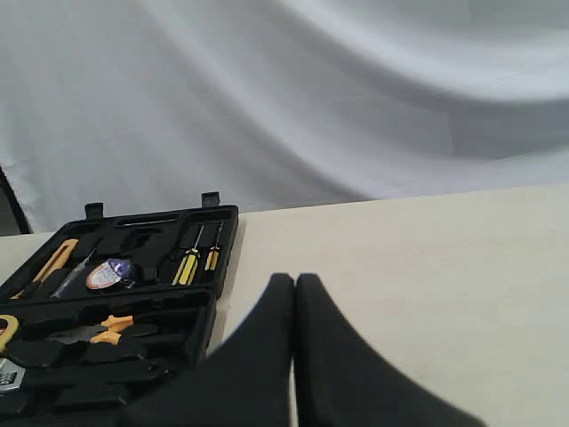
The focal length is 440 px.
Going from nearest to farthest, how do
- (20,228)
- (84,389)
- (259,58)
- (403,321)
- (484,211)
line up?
(84,389)
(403,321)
(484,211)
(259,58)
(20,228)

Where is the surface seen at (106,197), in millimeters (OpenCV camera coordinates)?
(-447, 7, 1110)

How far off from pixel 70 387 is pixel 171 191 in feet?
2.469

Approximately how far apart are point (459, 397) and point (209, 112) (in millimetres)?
801

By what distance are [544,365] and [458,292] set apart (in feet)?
0.364

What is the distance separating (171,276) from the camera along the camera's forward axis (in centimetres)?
51.8

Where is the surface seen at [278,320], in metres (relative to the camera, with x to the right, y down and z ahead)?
(-0.001, 0.025, 0.088)

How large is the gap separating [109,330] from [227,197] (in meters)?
0.657

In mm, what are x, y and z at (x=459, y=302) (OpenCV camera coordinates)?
(176, 107, 443)

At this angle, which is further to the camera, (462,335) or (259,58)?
(259,58)

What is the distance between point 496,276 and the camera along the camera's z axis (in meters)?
0.475

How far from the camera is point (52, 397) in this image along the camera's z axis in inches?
14.08

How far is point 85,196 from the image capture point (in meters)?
1.113

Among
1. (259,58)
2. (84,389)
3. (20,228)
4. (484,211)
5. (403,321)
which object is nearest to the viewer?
(84,389)

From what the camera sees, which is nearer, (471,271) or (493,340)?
(493,340)

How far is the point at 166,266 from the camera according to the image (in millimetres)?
540

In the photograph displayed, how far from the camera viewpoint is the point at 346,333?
0.085 metres

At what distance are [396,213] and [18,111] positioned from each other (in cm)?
91.0

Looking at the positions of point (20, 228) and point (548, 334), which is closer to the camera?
point (548, 334)

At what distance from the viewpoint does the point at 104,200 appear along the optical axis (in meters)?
1.113

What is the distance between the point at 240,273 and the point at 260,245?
67 millimetres

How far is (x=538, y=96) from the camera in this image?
85.4 centimetres

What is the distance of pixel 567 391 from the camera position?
331mm
